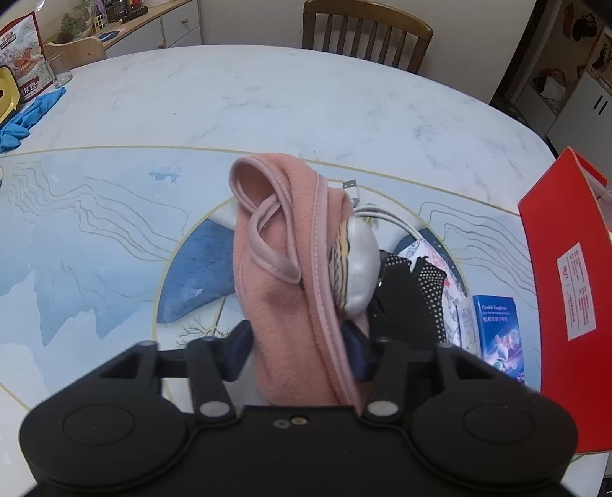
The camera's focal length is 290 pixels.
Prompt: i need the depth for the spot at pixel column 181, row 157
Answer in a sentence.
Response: The spot at pixel column 181, row 157 lies at roughly 0.260 m from the camera.

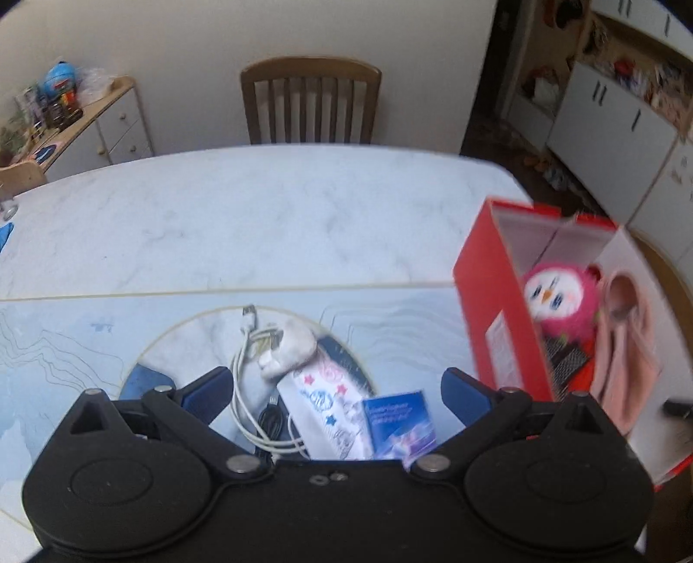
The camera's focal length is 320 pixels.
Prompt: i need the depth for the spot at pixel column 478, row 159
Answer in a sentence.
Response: The spot at pixel column 478, row 159 lies at roughly 2.011 m from the camera.

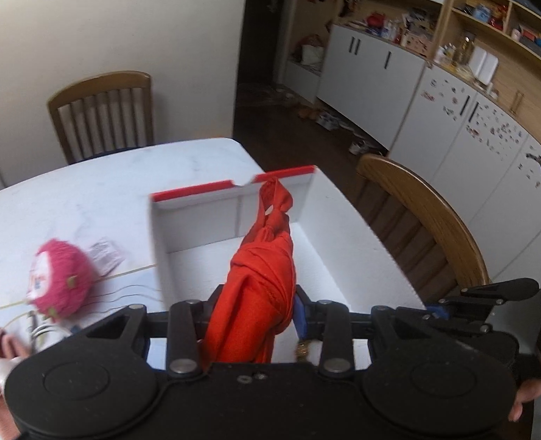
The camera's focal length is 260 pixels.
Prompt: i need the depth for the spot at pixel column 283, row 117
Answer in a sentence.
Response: The spot at pixel column 283, row 117 lies at roughly 2.336 m from the camera.

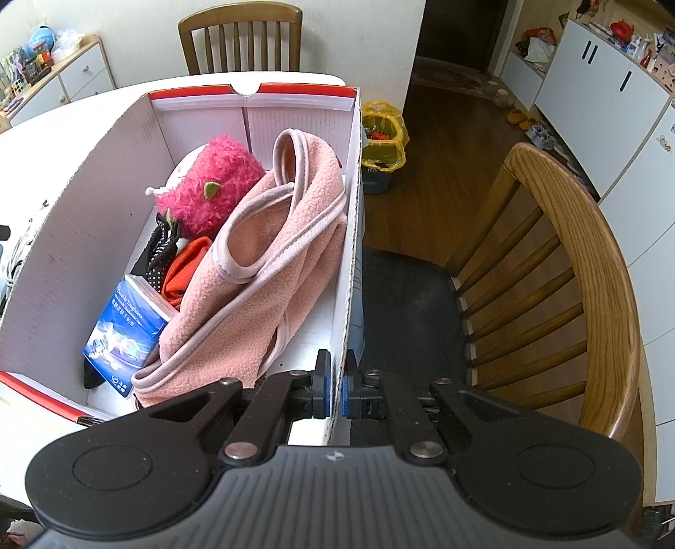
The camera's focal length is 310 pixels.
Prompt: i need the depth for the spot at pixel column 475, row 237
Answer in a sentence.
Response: The spot at pixel column 475, row 237 lies at roughly 0.583 m from the camera.

